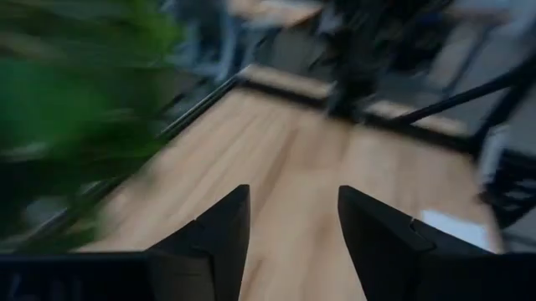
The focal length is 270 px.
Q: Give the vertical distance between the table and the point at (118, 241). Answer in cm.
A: 0.0
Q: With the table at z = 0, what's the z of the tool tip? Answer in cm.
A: 33.3
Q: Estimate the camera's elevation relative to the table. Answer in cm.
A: 41.5
